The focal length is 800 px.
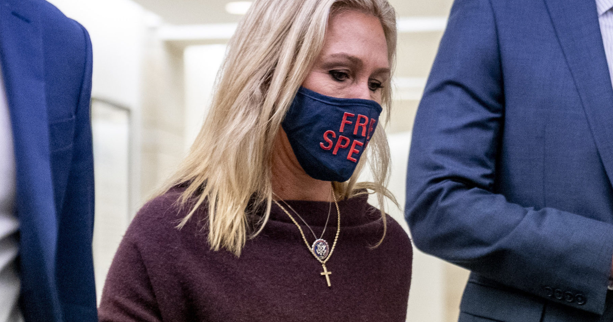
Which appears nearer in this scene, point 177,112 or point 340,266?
point 340,266

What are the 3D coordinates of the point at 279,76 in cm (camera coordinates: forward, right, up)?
(138, -5, 15)

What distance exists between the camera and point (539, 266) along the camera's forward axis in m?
1.35

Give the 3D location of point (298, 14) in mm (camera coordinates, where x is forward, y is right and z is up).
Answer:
(1414, -14, 258)

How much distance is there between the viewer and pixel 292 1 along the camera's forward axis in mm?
1438

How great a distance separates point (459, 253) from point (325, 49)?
434 millimetres

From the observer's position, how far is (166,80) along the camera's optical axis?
491 cm

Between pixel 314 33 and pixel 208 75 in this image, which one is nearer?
pixel 314 33

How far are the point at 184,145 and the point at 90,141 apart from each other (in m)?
3.96

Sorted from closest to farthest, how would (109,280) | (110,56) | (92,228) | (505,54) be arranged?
(92,228), (109,280), (505,54), (110,56)

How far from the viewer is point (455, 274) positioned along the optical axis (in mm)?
5259

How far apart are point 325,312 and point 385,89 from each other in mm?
515

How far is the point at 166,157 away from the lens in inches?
192

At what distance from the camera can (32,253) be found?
856mm

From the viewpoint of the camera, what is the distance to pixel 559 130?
57.1 inches

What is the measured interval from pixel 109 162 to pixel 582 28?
342cm

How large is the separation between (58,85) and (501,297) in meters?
0.87

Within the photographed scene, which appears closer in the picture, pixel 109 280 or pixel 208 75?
pixel 109 280

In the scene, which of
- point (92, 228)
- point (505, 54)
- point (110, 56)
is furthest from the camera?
point (110, 56)

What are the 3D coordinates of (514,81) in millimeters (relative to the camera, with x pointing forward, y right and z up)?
(1496, 386, 147)

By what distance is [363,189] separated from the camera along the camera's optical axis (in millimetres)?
1638

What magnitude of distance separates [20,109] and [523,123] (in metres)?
0.93

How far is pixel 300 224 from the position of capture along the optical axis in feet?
4.66
